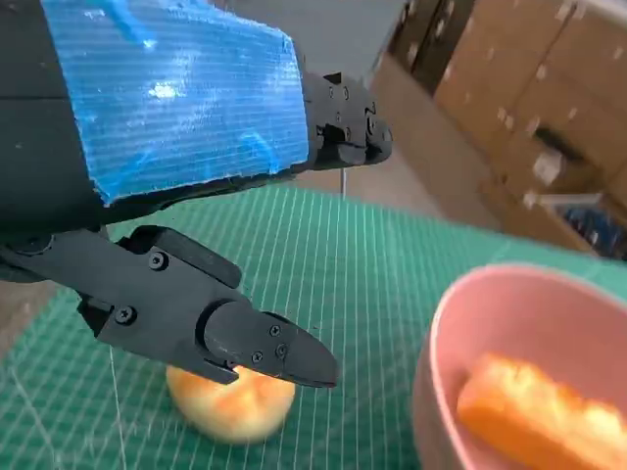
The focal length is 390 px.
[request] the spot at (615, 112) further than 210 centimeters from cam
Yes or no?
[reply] No
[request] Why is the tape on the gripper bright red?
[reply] It isn't red; the tape is blue.
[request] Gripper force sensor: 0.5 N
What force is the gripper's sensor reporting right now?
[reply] 0.5 N
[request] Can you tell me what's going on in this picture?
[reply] A black robotic gripper with blue tape on it hovers over a green gridded mat that holds a round bread-like item and a pink container with an orange-brown item inside, with cardboard boxes in the background.
